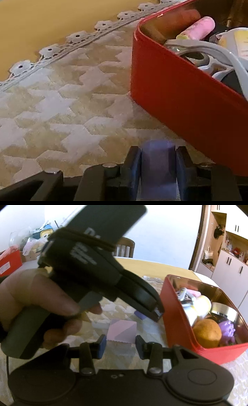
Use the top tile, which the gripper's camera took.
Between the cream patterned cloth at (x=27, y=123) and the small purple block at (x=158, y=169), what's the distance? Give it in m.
Approximately 0.119m
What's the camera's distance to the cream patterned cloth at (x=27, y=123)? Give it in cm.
Approximately 19.8cm
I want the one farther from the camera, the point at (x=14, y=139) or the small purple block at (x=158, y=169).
The point at (x=14, y=139)
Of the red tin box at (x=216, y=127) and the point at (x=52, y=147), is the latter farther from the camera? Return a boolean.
True
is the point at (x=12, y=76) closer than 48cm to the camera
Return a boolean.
True
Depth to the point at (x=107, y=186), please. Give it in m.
Approximately 0.093m
